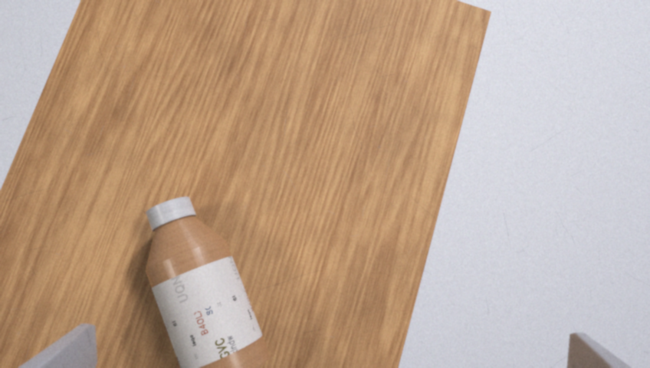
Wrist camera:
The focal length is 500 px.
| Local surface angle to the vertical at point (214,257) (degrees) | 47° |
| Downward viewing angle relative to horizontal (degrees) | 80° |
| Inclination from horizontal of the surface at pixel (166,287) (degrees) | 31° |
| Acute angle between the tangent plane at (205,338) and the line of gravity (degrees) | 85° |
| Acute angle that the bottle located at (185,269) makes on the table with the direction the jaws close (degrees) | 67° |
